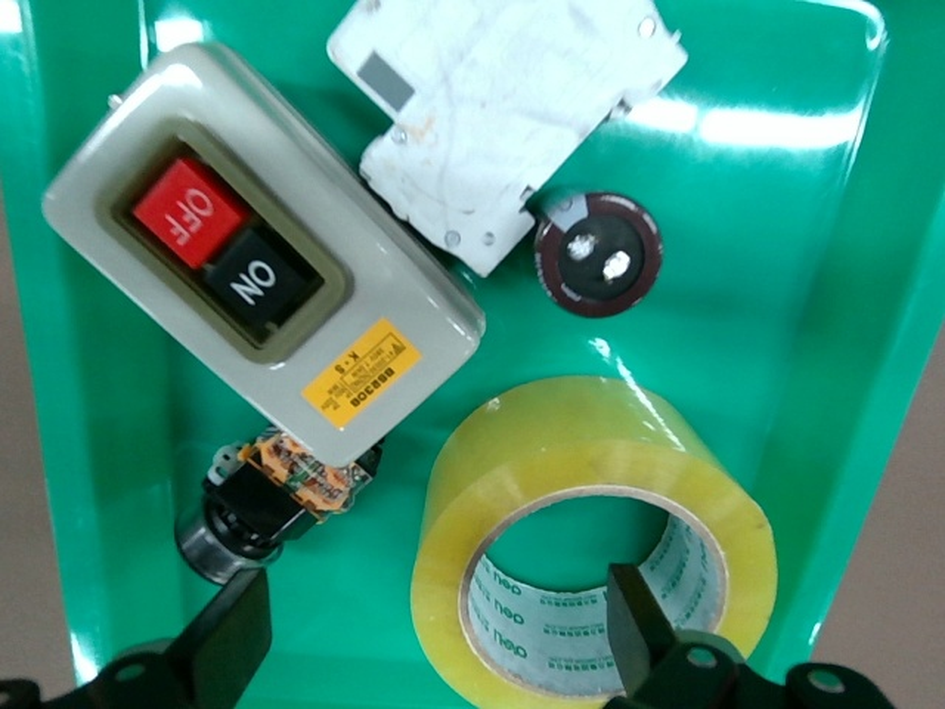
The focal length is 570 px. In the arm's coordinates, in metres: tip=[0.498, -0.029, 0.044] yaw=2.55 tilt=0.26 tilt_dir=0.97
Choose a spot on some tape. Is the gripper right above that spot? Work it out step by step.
Tape: at (510, 643)
Spot straight below the gripper: (442, 566)
Gap right in the picture ~ 0.021 m
Gap up in the picture ~ -0.046 m
Picture right, in the arm's axes = (cos(yaw), sin(yaw)) = (cos(2.55), sin(2.55)) = (-0.830, 0.558)
Picture up, in the arm's axes = (-sin(yaw), cos(yaw)) = (-0.558, -0.830)
Move = gap right * picture right + gap up * picture up = 0.021 * (-0.830, 0.558) + (-0.046) * (-0.558, -0.830) = (0.008, 0.050) m
Goal = tip + move = (0.498, -0.029) + (0.008, 0.050) = (0.506, 0.021) m
Distance to move = sqrt(0.008**2 + 0.050**2) = 0.051 m
Lined up (within 0.02 m)? 0.051 >= 0.02, so no
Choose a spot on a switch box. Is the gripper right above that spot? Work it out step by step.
Switch box: at (204, 198)
Spot straight below the gripper: (442, 566)
Gap right in the picture ~ -0.048 m
Gap up in the picture ~ 0.106 m
Picture right, in the arm's axes = (cos(yaw), sin(yaw)) = (cos(2.55), sin(2.55)) = (-0.830, 0.558)
Picture up, in the arm's axes = (-sin(yaw), cos(yaw)) = (-0.558, -0.830)
Move = gap right * picture right + gap up * picture up = -0.048 * (-0.830, 0.558) + 0.106 * (-0.558, -0.830) = (-0.019, -0.115) m
Goal = tip + move = (0.498, -0.029) + (-0.019, -0.115) = (0.479, -0.144) m
Distance to move = sqrt((-0.019)**2 + (-0.115)**2) = 0.117 m
Lined up (within 0.02 m)? 0.117 >= 0.02, so no
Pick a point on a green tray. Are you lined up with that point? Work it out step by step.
Green tray: at (786, 166)
Spot straight below the gripper: (442, 566)
Gap right in the picture ~ 0.108 m
Gap up in the picture ~ 0.110 m
Picture right, in the arm's axes = (cos(yaw), sin(yaw)) = (cos(2.55), sin(2.55)) = (-0.830, 0.558)
Picture up, in the arm's axes = (-sin(yaw), cos(yaw)) = (-0.558, -0.830)
Move = gap right * picture right + gap up * picture up = 0.108 * (-0.830, 0.558) + 0.110 * (-0.558, -0.830) = (-0.151, -0.031) m
Goal = tip + move = (0.498, -0.029) + (-0.151, -0.031) = (0.347, -0.060) m
Distance to move = sqrt((-0.151)**2 + (-0.031)**2) = 0.154 m
Lined up (within 0.02 m)? 0.154 >= 0.02, so no
